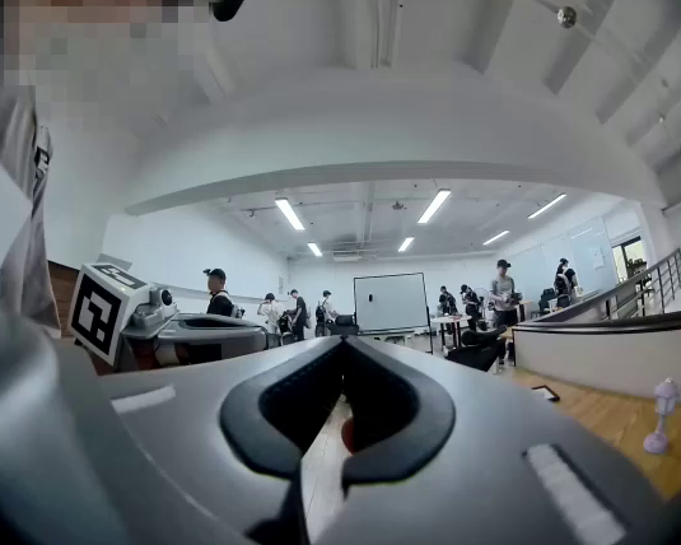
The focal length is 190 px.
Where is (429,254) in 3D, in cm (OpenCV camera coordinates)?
(281.1, -53.9, 569.3)

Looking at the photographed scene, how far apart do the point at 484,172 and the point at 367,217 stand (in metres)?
3.641

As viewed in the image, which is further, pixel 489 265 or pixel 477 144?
pixel 489 265

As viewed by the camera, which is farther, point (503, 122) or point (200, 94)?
point (200, 94)

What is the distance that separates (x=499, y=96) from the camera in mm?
1188

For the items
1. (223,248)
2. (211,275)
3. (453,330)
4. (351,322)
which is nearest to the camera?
(211,275)

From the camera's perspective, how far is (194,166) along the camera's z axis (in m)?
1.278

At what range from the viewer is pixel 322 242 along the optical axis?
5.566 m

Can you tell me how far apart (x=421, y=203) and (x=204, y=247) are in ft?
16.056

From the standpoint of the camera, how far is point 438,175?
1261 millimetres

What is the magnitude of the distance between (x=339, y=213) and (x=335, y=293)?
2347 millimetres

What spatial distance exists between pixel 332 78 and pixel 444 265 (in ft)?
18.764

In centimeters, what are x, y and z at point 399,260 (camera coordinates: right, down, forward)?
(178.9, -35.0, 570.8)

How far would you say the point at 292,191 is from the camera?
3.515 meters

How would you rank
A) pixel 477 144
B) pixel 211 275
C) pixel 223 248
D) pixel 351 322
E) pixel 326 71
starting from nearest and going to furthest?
1. pixel 477 144
2. pixel 326 71
3. pixel 211 275
4. pixel 351 322
5. pixel 223 248

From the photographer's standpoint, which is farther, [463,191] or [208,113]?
[463,191]

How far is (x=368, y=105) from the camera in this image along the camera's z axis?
1231 millimetres

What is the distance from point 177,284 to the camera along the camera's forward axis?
2.608m

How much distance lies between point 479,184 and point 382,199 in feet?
7.883

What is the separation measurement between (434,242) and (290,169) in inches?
220.53

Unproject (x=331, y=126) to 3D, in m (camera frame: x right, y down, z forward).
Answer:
(-0.077, -1.106, 1.217)

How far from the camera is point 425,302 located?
3.125 metres

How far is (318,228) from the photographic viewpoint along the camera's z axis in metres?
5.284
